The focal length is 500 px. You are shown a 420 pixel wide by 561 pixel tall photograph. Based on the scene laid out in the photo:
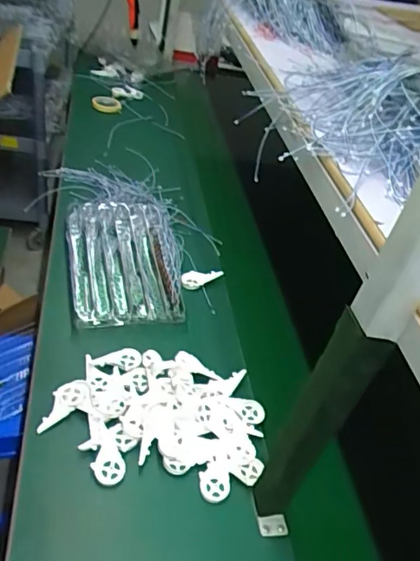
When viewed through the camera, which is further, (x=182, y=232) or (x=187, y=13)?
(x=187, y=13)

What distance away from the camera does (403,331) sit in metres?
0.486

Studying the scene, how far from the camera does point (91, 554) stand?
682mm

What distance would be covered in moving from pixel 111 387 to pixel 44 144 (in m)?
1.242

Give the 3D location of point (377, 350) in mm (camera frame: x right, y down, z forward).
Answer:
(168, 70, 505)

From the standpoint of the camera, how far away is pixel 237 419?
85.6cm

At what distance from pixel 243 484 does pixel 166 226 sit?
0.632 metres

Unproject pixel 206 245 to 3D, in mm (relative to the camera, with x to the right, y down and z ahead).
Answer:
(-10, -85, 1200)

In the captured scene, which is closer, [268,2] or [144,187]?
[268,2]

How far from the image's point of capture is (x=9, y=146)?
5.595 ft

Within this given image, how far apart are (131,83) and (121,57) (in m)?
0.087

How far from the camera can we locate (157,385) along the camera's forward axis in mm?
843

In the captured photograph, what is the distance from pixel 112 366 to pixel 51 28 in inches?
51.31

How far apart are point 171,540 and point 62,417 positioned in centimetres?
24.7

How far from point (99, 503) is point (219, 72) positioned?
165.0 cm

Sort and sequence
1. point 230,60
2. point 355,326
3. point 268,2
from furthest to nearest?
point 230,60
point 268,2
point 355,326

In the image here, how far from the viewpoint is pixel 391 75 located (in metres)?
0.686

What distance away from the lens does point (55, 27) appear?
1.660m

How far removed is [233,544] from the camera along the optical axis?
28.19 inches

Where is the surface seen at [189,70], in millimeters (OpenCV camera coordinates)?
(-79, -806, 1911)

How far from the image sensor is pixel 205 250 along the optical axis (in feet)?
3.862

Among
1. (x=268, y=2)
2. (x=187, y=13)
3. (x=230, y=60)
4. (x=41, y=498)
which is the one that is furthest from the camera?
(x=230, y=60)
